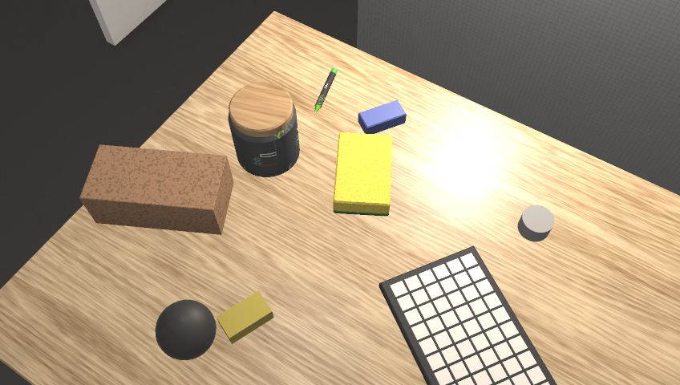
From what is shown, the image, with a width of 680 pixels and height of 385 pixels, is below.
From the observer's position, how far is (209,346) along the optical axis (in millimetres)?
701

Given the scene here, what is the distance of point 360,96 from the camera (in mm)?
931

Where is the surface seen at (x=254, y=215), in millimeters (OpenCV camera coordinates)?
(-112, 30, 825)

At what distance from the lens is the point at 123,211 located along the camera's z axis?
782 mm

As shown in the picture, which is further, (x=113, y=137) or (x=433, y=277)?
(x=113, y=137)

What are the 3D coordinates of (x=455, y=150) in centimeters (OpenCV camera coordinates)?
(16.1, -5.9, 87.9)

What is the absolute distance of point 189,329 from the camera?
2.223 ft

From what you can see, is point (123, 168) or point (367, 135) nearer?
point (123, 168)

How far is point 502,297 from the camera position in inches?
29.46

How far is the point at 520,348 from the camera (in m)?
0.713

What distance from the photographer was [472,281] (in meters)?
0.760

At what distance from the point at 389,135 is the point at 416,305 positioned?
24.2cm

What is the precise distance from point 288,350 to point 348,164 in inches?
9.94

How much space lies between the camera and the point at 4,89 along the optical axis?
2113 millimetres

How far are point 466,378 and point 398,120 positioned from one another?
367mm

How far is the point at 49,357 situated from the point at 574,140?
1.029 meters

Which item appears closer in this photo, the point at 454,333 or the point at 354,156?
the point at 454,333
